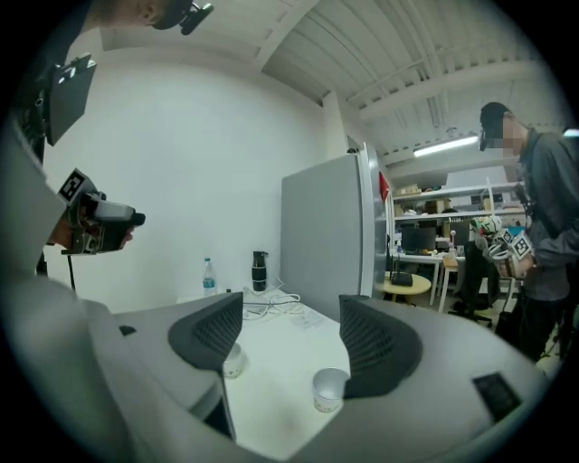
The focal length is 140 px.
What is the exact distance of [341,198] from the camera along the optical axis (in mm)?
598

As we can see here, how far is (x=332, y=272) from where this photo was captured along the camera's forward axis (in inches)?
24.31

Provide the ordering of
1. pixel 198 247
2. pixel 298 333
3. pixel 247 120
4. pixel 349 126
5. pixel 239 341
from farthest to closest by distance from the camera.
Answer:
1. pixel 349 126
2. pixel 247 120
3. pixel 198 247
4. pixel 298 333
5. pixel 239 341

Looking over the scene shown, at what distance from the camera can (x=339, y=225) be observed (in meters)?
0.604

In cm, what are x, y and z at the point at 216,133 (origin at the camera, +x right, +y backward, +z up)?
(-48.5, -74.3, 63.3)

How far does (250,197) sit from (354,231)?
26.11 inches

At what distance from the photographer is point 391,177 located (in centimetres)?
282.7

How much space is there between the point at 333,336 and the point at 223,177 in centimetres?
98.0

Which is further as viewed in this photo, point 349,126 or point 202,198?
point 349,126

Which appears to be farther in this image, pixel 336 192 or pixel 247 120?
pixel 247 120

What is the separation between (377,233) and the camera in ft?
1.747

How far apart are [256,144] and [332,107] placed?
121.0 cm

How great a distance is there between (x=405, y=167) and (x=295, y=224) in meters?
3.531

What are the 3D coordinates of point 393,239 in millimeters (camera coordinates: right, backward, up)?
(2241, -2501, -244)

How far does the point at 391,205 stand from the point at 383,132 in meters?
1.512

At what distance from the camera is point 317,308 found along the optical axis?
0.664 m

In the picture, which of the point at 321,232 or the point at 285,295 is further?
the point at 285,295

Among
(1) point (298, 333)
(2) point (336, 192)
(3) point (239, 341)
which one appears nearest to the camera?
(3) point (239, 341)

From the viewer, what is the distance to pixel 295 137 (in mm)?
1127

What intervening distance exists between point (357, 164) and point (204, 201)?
824mm

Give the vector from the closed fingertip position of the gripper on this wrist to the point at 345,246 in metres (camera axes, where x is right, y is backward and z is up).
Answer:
(0.257, -0.475, -0.030)

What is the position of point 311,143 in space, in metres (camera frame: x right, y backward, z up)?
(0.227, -1.245, 0.856)

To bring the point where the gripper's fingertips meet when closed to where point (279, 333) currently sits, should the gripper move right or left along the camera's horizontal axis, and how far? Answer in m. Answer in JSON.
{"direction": "left", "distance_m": 0.031}

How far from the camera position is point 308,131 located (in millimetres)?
1229

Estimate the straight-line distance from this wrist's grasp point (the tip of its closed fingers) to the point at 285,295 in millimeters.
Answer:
732

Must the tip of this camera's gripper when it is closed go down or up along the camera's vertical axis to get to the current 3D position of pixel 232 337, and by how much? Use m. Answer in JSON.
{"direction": "down", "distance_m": 0.018}

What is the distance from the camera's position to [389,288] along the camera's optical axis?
87.7 centimetres
